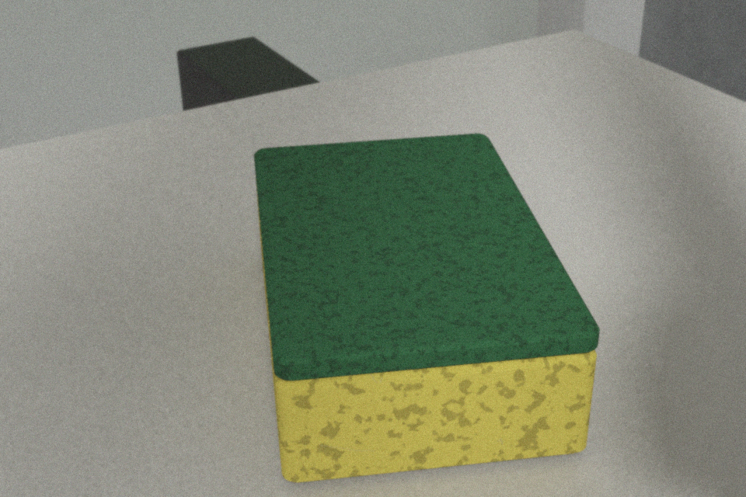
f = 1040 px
<question>Tell me if the sponge is wider than 55 millimetres.</question>
<answer>yes</answer>
